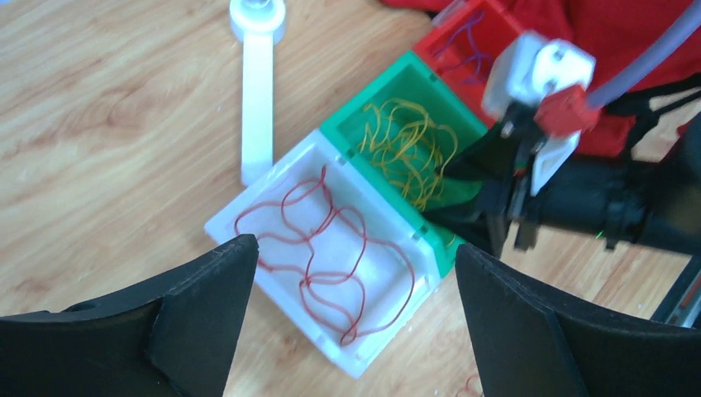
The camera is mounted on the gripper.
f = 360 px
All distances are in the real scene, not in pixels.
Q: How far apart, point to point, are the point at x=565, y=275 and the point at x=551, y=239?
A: ~0.043 metres
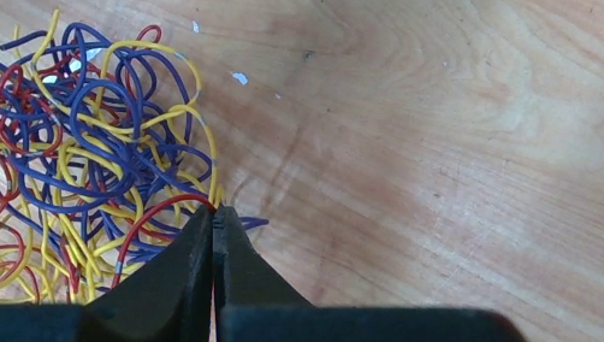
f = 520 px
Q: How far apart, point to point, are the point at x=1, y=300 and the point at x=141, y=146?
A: ~0.094 metres
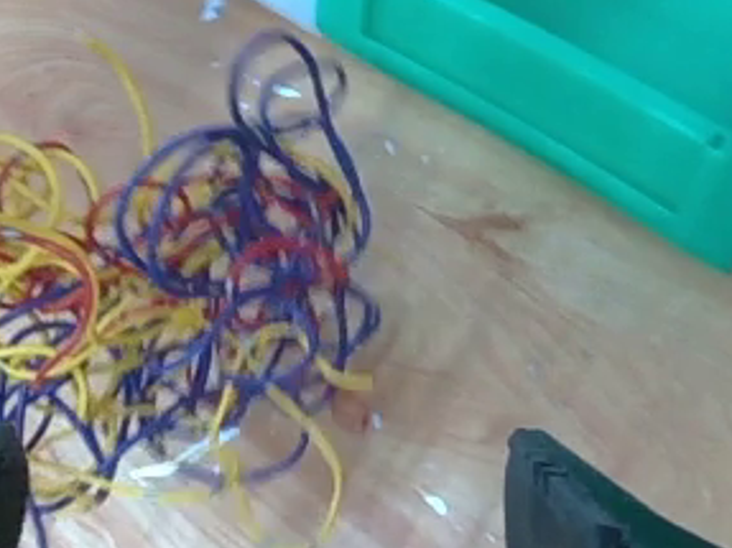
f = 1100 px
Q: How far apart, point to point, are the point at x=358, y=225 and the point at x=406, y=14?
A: ~0.060 metres
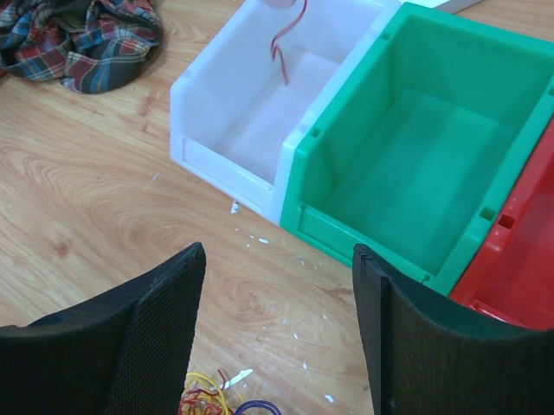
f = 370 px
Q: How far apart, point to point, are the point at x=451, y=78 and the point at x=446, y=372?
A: ~0.277 metres
